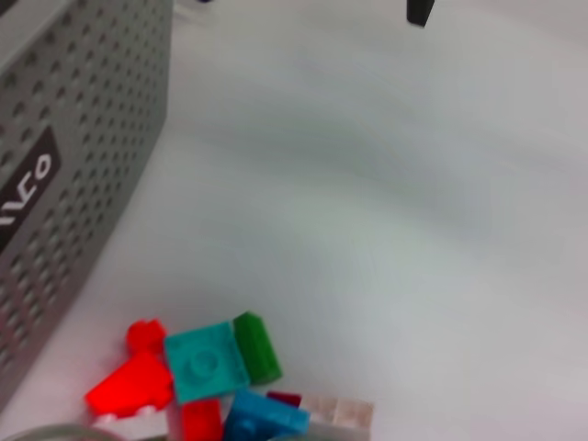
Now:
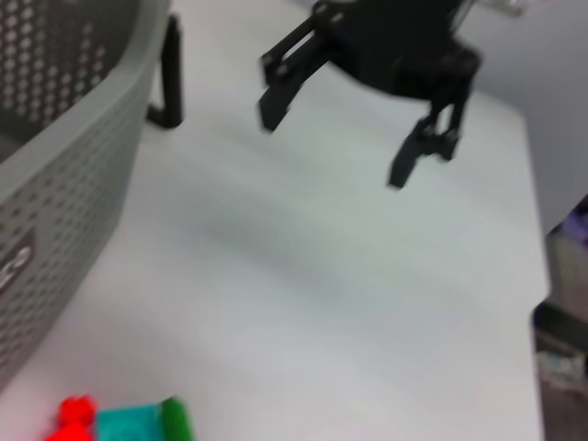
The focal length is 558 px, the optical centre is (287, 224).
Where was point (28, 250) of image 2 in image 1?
[48, 157]
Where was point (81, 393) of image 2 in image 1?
[148, 319]
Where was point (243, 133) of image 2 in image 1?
[295, 0]
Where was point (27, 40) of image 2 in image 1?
out of view
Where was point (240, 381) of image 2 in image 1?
[322, 288]
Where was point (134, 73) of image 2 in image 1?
out of view
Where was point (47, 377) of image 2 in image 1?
[108, 299]
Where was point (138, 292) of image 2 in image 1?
[196, 197]
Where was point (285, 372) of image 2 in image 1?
[372, 274]
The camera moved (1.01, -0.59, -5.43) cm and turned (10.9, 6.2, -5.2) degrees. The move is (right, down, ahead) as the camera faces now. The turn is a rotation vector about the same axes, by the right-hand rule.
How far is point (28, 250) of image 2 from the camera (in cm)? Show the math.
In image 1: (48, 157)
Lens distortion: small
With the camera's turn undone = (48, 157) rotated by (-10.9, -6.2, 5.2) degrees = (-22, 238)
Parallax in x = -22 − 28 = -50 px
Pixels from centre = -22 − 287 = -309 px
Depth = (focal length × move right − pixels from centre × move ahead) ÷ parallax = (558 × 1.01 − (-309) × (-5.43)) ÷ (-50) = (563.58 − 1677.87) ÷ (-50) = -1114.29 ÷ (-50) = 22.3 cm
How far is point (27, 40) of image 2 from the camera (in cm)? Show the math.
In image 1: out of view, so can't triangulate
Estimated depth ≈ 34.8 cm
